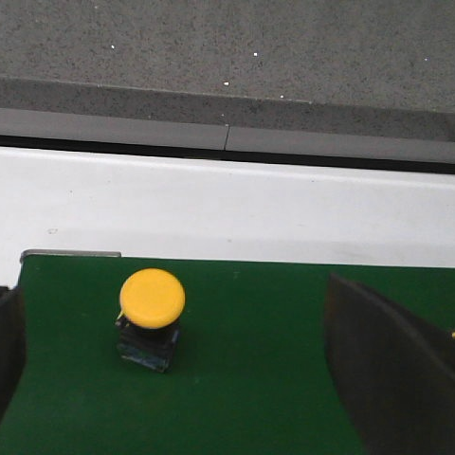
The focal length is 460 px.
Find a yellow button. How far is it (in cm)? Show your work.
Position in the image: (152, 294)
Edge pixels: (119, 298), (184, 298)
Size in the image = 184 - 119 = 65 px
Physical size ≈ 3.7 cm
Depth = focal length * physical size / size in the image = 460 * 3.7 / 65 = 26.2 cm
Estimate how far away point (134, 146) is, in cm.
55.2
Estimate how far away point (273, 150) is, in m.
0.544
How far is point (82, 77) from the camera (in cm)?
48.3
